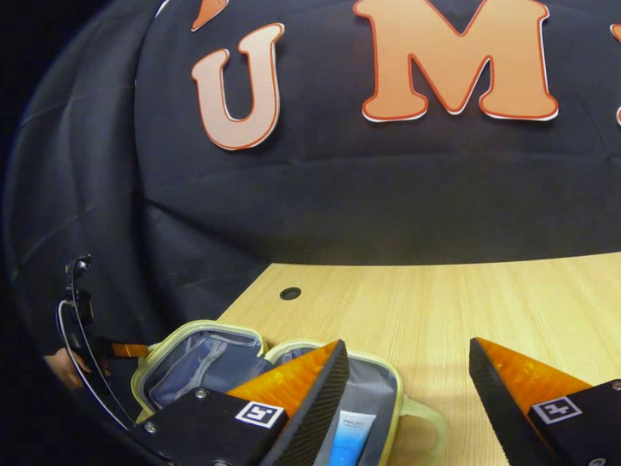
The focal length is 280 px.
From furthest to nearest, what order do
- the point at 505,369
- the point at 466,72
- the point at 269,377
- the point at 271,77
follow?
the point at 271,77 > the point at 466,72 > the point at 269,377 > the point at 505,369

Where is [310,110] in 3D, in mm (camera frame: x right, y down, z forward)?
(-14, -255, 472)

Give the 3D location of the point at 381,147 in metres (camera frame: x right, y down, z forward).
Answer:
(0.120, -0.174, 0.458)

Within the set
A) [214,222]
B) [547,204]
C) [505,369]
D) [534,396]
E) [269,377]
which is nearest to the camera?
[534,396]

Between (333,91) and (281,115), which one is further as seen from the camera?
(281,115)

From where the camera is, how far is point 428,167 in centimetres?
44.3

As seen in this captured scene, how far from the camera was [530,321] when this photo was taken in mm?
343

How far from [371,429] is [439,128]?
52.6cm

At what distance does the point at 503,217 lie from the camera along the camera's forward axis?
17.11 inches

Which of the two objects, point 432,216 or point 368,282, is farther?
point 368,282

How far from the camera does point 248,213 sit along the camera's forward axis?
0.667 meters

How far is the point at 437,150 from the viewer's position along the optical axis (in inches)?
16.48

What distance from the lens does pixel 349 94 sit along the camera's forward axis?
428 mm

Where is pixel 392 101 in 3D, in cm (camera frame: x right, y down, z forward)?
(12.3, -25.3, 40.2)

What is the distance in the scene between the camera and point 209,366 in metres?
0.411

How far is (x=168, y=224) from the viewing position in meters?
0.776

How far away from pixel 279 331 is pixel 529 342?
0.454 meters

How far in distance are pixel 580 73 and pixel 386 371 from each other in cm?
63.0

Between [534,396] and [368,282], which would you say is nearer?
[534,396]

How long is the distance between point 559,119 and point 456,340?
0.477 metres

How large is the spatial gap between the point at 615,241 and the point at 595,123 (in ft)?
1.138

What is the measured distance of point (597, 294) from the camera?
1.004 ft

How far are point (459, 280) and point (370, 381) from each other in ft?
1.070
